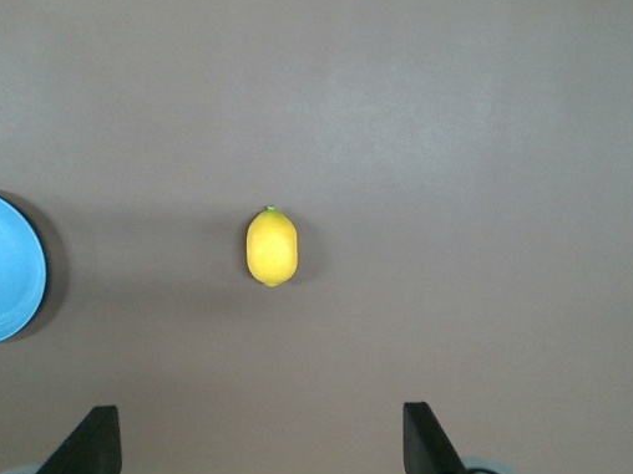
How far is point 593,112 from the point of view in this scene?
579 millimetres

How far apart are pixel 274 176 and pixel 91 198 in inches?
8.91

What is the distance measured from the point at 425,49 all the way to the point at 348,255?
259 mm

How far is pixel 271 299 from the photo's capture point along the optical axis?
1.969ft

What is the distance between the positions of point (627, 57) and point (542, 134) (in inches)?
5.04

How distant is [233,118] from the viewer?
0.568 metres

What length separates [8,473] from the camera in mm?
624

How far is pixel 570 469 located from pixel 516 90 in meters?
0.492

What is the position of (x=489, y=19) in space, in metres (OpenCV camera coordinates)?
(0.198, -0.252, 0.561)

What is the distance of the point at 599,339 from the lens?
0.618m

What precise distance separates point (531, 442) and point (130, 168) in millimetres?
617

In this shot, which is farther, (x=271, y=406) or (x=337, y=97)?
(x=271, y=406)

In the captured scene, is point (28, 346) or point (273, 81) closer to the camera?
point (273, 81)

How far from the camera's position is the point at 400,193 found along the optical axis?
1.923 feet

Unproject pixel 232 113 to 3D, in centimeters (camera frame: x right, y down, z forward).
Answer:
(-10.0, -14.7, 56.7)

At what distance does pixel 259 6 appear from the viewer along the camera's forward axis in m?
0.551

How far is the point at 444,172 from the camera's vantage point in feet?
1.916

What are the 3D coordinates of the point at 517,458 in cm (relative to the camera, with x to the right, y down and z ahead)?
(26.2, 29.0, 63.9)

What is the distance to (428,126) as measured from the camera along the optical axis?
576 millimetres

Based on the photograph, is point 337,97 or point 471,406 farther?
point 471,406

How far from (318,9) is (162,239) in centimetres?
33.0
